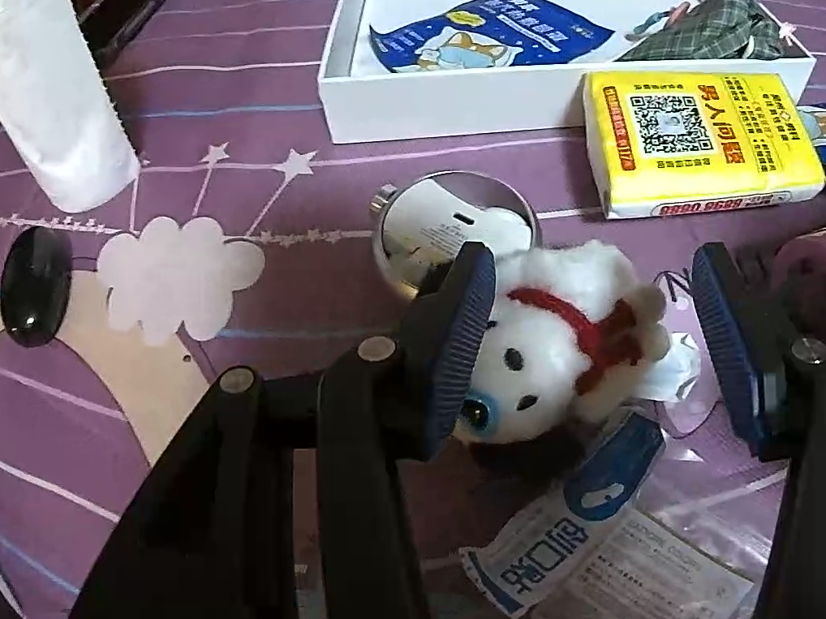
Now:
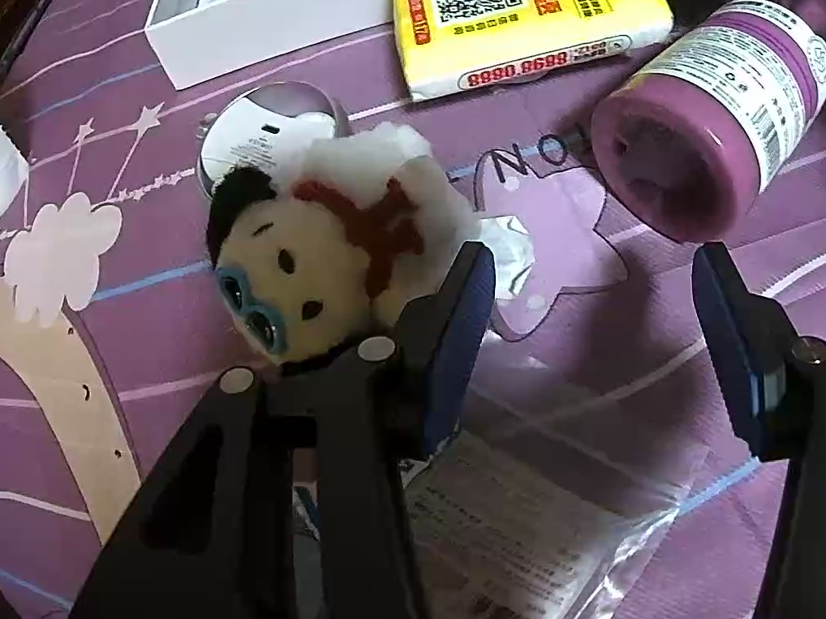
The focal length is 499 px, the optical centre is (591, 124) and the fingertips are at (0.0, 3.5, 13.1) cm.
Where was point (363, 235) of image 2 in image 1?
[591, 345]
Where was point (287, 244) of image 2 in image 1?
[515, 344]
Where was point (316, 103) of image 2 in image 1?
[506, 201]
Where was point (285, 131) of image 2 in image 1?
[479, 223]
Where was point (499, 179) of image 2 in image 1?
[671, 298]
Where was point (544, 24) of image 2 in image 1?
[731, 173]
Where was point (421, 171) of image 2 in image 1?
[649, 298]
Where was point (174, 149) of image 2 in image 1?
[331, 206]
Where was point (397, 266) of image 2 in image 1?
[609, 372]
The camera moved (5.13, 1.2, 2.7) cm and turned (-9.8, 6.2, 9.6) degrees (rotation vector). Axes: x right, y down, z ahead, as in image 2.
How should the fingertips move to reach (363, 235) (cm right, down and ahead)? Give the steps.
Same point in image 1: (591, 345)
Lens distortion: too large to triangulate
Depth by eye ≈ 11.3 cm
Right of the camera ≈ -5.7 cm
Down from the camera ≈ 2.8 cm
Offset = (right, down, depth) - fingertips = (-5.7, 2.8, 11.3) - (0.0, 3.5, 13.1) = (-5.7, -0.7, -1.8) cm
Between the fingers? no
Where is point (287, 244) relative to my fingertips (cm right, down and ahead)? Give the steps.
Same point in image 1: (515, 344)
Lens distortion: too large to triangulate
Depth by eye ≈ 10.7 cm
Right of the camera ≈ -7.7 cm
Down from the camera ≈ 3.0 cm
Offset = (right, down, depth) - fingertips = (-7.7, 3.0, 10.7) - (0.0, 3.5, 13.1) = (-7.7, -0.5, -2.4) cm
Between the fingers? no
